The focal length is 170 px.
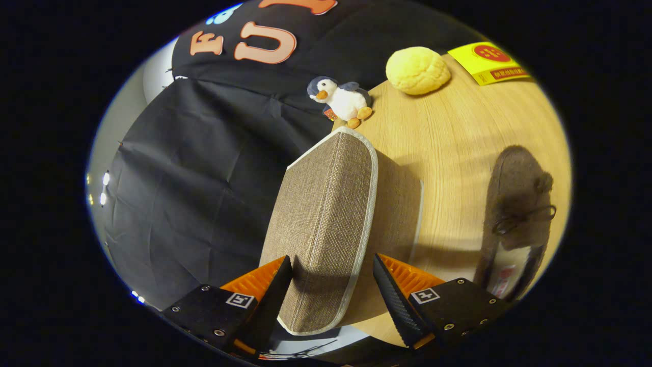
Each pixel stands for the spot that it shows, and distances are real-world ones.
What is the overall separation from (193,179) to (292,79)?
794 mm

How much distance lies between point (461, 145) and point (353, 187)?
0.719 feet

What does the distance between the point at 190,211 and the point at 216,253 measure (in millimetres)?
273

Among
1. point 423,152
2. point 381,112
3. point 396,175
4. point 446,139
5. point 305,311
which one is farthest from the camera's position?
point 381,112

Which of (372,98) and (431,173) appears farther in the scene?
(372,98)

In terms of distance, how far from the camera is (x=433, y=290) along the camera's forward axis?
0.065m

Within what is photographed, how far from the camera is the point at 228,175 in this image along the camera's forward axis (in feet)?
2.491

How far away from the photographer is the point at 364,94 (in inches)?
17.62

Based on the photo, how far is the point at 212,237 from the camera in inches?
25.15

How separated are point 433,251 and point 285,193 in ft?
0.835

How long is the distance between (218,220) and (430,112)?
3.099 ft

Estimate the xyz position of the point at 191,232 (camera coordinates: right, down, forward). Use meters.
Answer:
(-0.687, 0.234, 0.582)

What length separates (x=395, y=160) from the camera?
1.110 ft

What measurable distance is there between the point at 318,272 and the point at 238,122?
1.053 meters

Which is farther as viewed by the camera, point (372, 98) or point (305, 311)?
point (372, 98)

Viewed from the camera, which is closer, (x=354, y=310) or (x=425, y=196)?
(x=354, y=310)

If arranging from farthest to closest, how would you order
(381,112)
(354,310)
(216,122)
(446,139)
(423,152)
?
(216,122) → (381,112) → (423,152) → (446,139) → (354,310)

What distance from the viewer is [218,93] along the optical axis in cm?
72.1

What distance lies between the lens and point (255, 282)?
0.092 m

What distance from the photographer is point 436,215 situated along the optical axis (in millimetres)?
221

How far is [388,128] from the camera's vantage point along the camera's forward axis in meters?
0.383

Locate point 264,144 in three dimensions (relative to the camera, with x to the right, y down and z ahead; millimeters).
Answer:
(-390, -309, 893)

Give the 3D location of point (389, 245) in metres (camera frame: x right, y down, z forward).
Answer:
(0.073, 0.079, 0.189)
